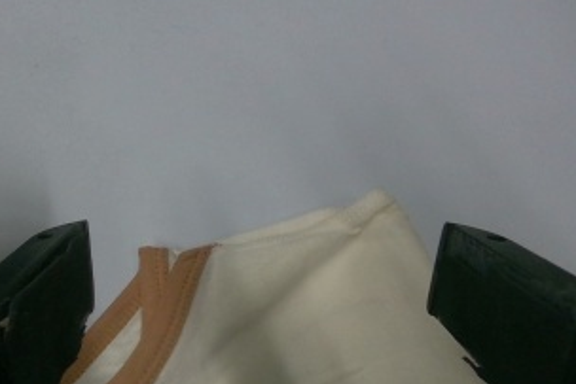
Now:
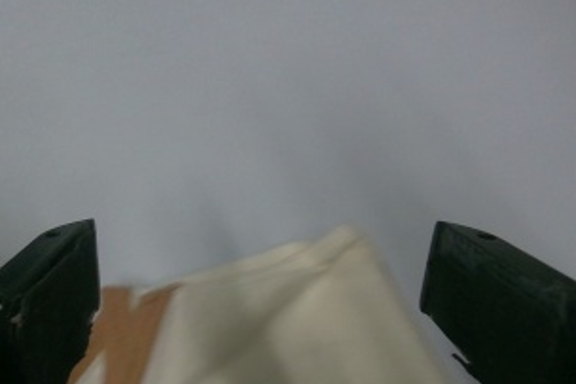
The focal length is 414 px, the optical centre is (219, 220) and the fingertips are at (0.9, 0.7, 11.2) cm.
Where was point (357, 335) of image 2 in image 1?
[388, 294]
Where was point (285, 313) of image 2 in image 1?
[318, 272]
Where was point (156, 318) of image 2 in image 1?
[193, 276]
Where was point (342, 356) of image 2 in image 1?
[373, 314]
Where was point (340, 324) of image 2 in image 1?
[371, 283]
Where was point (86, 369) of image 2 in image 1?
[124, 325]
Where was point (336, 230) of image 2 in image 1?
[368, 195]
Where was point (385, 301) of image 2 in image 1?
[416, 262]
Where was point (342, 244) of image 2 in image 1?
[373, 209]
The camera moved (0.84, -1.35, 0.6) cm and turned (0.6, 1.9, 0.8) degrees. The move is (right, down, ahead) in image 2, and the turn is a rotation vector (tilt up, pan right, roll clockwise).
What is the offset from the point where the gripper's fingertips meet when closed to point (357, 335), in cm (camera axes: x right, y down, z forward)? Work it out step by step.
In image 1: (388, 294)
Lens distortion: small
Without the rotation = (388, 294) rotated by (-0.6, -1.9, -0.8) degrees = (374, 295)
Shift in y = 295 − 335 = -40 px
Pixels from centre = 295 − 220 = 75 px
Depth = (focal length × move down − pixels from centre × move ahead) ÷ shift = (414 × (-1.35) − 75 × 0.6) ÷ (-40) = (-558.9 − 45) ÷ (-40) = -603.9 ÷ (-40) = 15.1 cm
Right of the camera = (x − centre x) × depth ÷ focal length = (357 − 219) × 15.1 ÷ 414 = 5.0 cm
Down from the camera = (y − centre y) × depth ÷ focal length = (335 − 220) × 15.1 ÷ 414 = 4.2 cm
Offset = (right, down, depth) − fingertips = (5.0, 4.2, 15.1) − (0.9, 0.7, 11.2) = (4.1, 3.5, 3.9) cm
Would the fingertips close on that exact spot? no
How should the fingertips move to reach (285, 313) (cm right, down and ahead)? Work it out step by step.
In image 1: (318, 272)
Lens distortion: small
Without the rotation = (318, 272) rotated by (-0.6, -1.9, -0.8) degrees = (304, 275)
Shift in y = 275 − 313 = -38 px
Pixels from centre = 275 − 220 = 55 px
Depth = (focal length × move down − pixels from centre × move ahead) ÷ shift = (414 × (-1.35) − 55 × 0.6) ÷ (-38) = (-558.9 − 33) ÷ (-38) = -591.9 ÷ (-38) = 15.6 cm
Right of the camera = (x − centre x) × depth ÷ focal length = (285 − 219) × 15.6 ÷ 414 = 2.5 cm
Down from the camera = (y − centre y) × depth ÷ focal length = (313 − 220) × 15.6 ÷ 414 = 3.5 cm
Offset = (right, down, depth) − fingertips = (2.5, 3.5, 15.6) − (0.9, 0.7, 11.2) = (1.6, 2.8, 4.4) cm
Would the fingertips close on that exact spot? no
